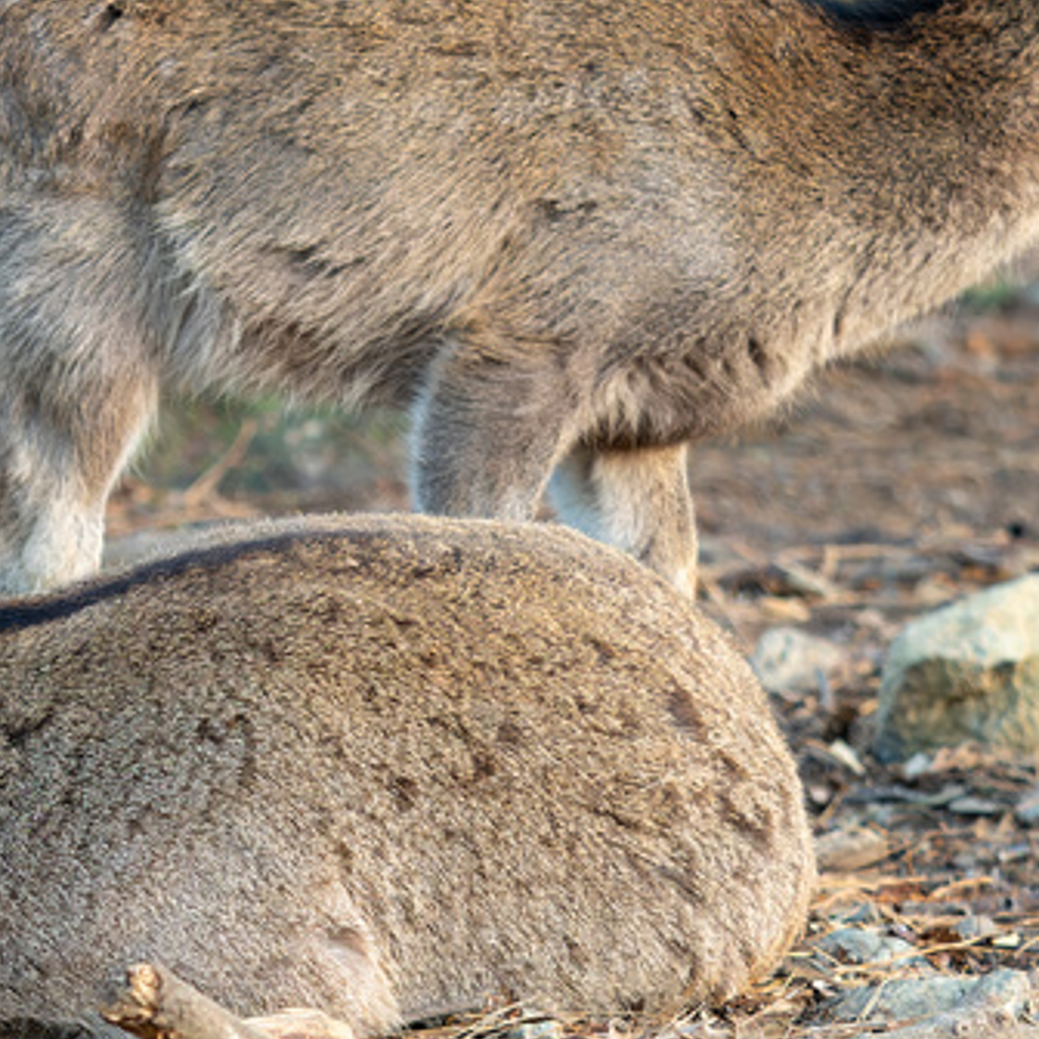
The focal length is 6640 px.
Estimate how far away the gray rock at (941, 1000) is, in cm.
896.9
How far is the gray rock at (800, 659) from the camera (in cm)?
1262.5
